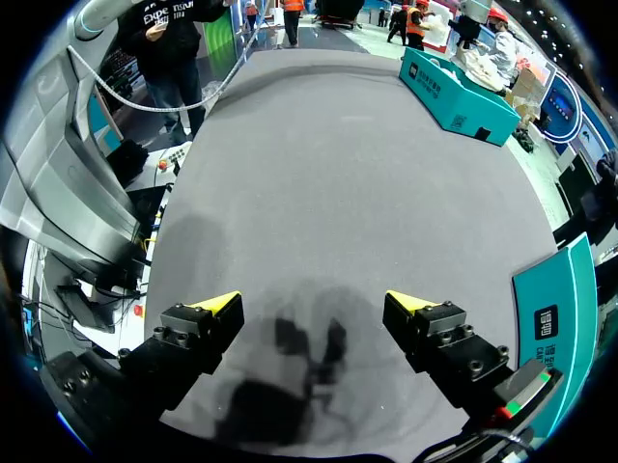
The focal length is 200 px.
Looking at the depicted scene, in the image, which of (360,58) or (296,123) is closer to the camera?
(296,123)

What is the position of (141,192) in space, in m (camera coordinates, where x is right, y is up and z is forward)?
(-0.652, 0.111, 0.569)

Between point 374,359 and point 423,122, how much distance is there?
522 mm

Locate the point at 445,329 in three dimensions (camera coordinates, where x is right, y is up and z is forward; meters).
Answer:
(0.054, -0.044, 0.062)

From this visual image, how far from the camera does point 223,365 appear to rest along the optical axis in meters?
0.181

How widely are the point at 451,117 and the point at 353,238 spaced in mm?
431

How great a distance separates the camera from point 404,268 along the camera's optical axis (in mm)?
249

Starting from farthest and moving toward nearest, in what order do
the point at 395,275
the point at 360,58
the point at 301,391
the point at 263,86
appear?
the point at 360,58 → the point at 263,86 → the point at 395,275 → the point at 301,391

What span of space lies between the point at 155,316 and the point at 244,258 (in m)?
0.165

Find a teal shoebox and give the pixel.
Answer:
(552,311)

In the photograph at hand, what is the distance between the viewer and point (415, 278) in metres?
0.243

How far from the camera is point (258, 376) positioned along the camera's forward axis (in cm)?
17.9

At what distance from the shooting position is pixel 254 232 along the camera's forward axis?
26.8 centimetres

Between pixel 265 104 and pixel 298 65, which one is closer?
pixel 265 104

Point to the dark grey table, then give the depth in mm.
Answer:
[338,174], 322 mm

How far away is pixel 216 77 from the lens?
220.4cm

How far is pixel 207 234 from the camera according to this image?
0.866 feet

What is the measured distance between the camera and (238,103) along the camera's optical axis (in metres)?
0.437

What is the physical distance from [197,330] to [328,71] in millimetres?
746
